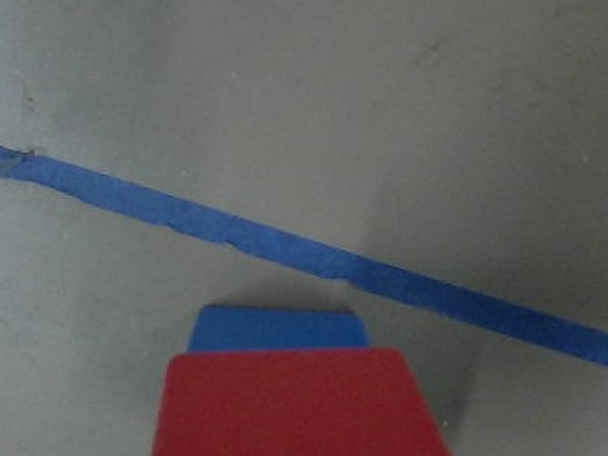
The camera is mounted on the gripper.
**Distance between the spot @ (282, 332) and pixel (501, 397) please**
About 2.8 inches.

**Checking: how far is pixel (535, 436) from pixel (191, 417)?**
About 5.5 inches.

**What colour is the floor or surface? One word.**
Grey

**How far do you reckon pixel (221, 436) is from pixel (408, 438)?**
About 1.2 inches.

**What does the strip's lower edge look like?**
The strip's lower edge is uneven, with small wavy nicks along it.

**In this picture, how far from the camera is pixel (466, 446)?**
About 9.4 inches.

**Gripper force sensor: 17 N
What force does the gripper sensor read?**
The gripper force sensor reads 17 N.

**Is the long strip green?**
No, the long strip is blue.

